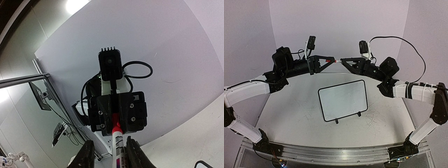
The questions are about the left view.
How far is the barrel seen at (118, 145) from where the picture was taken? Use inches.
~3.6 inches
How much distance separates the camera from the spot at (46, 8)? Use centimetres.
~107.0 centimetres
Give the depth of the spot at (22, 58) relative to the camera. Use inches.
~48.7 inches
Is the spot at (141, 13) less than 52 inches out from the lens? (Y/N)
Y
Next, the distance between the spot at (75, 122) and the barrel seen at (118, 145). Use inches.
~30.3 inches
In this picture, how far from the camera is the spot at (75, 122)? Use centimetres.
~78.8 centimetres
